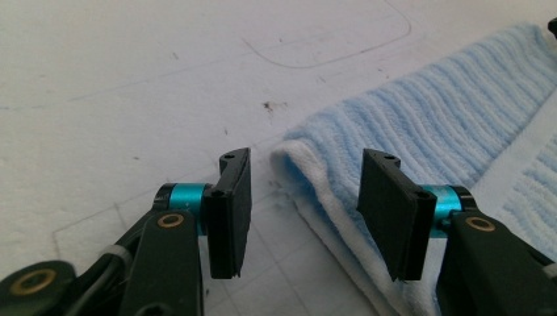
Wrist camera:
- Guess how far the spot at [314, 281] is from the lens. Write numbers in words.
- Ten centimetres.
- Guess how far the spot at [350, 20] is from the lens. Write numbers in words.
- Twenty-one centimetres.
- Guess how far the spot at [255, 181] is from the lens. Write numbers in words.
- Twelve centimetres.
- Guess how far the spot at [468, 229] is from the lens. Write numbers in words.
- Seven centimetres.
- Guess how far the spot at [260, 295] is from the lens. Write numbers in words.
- Ten centimetres.
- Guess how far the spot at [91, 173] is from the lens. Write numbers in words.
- Eleven centimetres.
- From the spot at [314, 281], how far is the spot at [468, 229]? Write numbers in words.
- Six centimetres.
